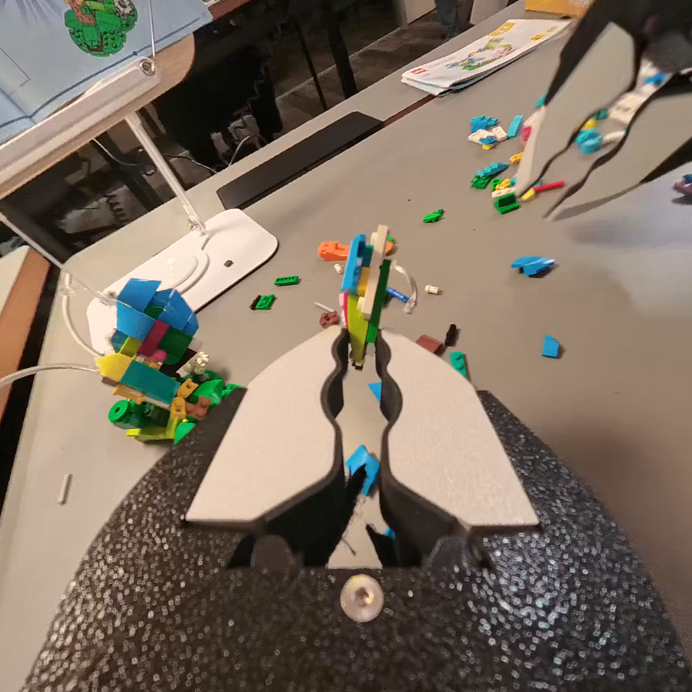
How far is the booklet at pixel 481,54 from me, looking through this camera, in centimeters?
51.7 cm
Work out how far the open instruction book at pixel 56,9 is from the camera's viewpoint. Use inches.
11.1 in
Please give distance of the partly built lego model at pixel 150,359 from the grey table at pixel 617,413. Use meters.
0.273 m
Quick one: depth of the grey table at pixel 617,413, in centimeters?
17.4 cm
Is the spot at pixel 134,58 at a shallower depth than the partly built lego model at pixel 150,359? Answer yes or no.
no
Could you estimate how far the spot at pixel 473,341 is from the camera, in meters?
0.231 m
